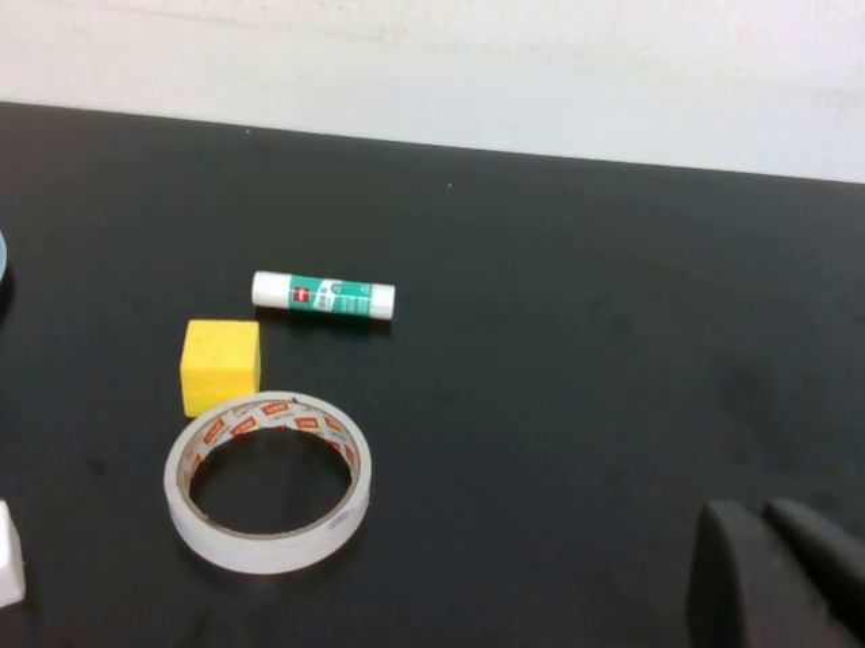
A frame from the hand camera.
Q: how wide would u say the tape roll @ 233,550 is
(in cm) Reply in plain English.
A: Looks like 9.6 centimeters.
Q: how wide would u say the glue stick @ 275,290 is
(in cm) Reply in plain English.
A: Looks like 2.2 centimeters.
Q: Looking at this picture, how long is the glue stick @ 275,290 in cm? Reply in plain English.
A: Approximately 8.7 centimeters.
